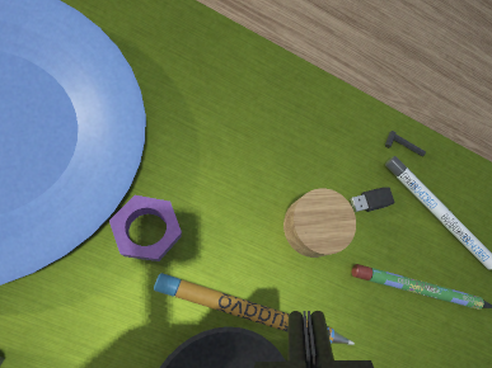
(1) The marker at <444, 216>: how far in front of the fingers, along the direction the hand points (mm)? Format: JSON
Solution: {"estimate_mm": 143}
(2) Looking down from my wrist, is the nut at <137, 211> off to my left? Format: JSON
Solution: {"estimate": true}
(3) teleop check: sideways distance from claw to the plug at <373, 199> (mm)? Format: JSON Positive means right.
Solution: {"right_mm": 61}
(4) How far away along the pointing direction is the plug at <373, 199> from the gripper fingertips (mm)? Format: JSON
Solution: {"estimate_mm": 129}
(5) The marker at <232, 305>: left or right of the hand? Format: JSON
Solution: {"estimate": "left"}
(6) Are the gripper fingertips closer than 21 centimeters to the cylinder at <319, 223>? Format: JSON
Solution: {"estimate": true}
